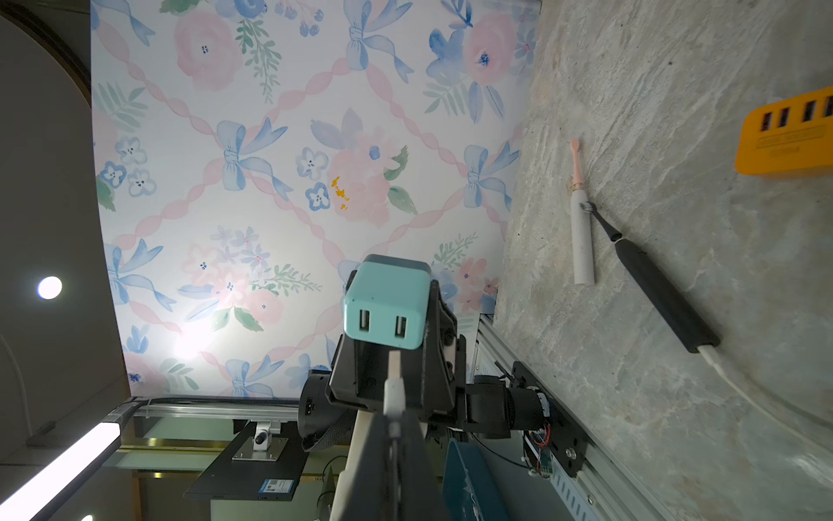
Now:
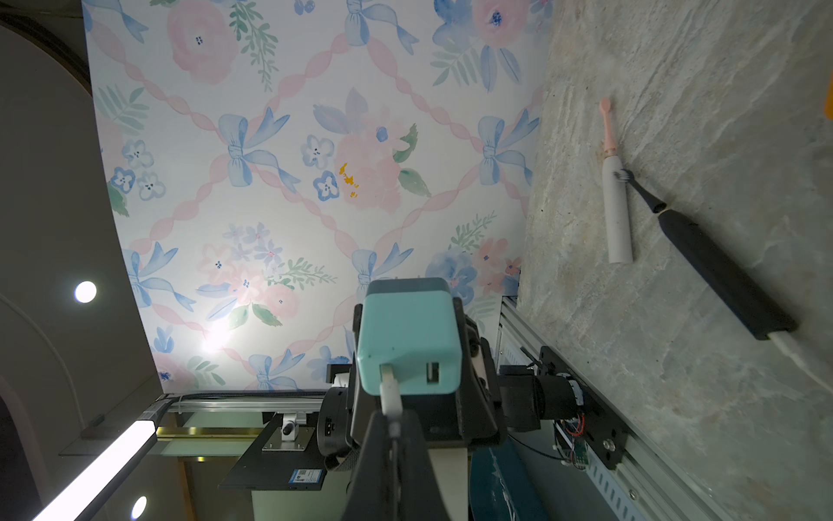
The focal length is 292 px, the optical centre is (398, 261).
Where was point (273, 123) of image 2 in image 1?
[270, 133]
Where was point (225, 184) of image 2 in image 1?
[218, 187]
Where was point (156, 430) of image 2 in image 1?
[120, 434]
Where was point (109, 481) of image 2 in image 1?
[66, 484]
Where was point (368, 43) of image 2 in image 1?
[367, 69]
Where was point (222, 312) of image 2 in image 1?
[203, 314]
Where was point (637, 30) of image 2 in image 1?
[601, 85]
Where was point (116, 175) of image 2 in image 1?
[106, 169]
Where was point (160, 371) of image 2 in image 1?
[130, 372]
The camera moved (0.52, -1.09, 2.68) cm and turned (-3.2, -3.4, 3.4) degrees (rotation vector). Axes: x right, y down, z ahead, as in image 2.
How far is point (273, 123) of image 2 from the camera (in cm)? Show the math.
In image 1: (270, 133)
Lens distortion: small, but non-square pixels can throw off triangulation
Estimated depth ≈ 64.2 cm
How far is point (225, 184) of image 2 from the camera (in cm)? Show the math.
In image 1: (218, 187)
Lens distortion: small
Corrected for the turn = (218, 187) rotated by (3.2, 3.4, -3.4) degrees = (234, 182)
Shift in x = 234 − 225 = 9 px, too small to triangulate
Estimated depth ≈ 65.6 cm
